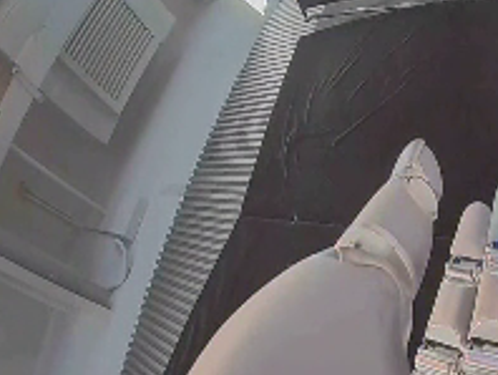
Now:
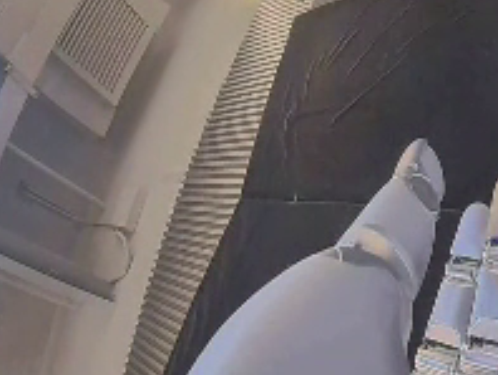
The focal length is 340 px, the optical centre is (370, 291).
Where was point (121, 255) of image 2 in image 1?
[120, 263]
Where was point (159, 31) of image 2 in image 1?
[165, 42]
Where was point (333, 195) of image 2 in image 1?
[331, 217]
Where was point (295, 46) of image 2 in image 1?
[298, 67]
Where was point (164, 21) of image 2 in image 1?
[170, 32]
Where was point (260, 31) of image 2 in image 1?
[264, 49]
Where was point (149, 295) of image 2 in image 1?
[146, 305]
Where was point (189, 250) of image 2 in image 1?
[188, 263]
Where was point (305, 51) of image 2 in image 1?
[308, 73]
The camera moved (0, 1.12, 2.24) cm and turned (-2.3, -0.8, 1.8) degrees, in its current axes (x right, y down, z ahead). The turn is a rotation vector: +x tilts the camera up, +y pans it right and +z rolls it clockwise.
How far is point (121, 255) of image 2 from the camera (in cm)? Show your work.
Match in image 1: (120, 263)
Lens distortion: too large to triangulate
Depth by eye ≈ 156.6 cm
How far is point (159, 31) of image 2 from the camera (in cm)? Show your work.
Match in image 1: (165, 42)
Lens distortion: too large to triangulate
Depth by eye ≈ 175.7 cm
